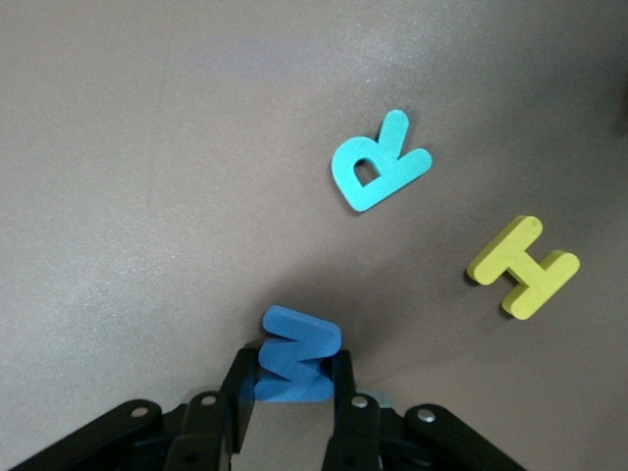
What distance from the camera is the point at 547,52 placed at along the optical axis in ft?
0.45

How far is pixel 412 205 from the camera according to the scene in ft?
0.48

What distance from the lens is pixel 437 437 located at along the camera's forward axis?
10.0 cm

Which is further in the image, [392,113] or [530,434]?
[530,434]

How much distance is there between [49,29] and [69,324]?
114 millimetres

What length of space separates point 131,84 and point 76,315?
95mm

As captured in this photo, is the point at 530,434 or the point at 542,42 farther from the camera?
the point at 530,434

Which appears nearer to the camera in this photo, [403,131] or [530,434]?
[403,131]

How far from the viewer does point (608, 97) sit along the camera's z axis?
0.456ft

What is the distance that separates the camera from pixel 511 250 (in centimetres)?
14.0

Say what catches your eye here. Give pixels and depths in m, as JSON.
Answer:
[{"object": "blue zigzag letter", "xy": [297, 356], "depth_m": 0.148}]

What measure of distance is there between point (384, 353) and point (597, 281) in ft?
0.29

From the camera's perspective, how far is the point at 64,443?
0.10 m

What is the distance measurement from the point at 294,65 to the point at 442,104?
0.06 m

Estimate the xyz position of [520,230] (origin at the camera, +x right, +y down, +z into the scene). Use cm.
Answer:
(7.5, -0.4, 13.9)

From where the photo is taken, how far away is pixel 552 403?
0.16m

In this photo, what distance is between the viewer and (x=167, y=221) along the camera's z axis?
14.9 cm

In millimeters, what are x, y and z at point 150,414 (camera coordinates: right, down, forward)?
(-48, 50, 108)
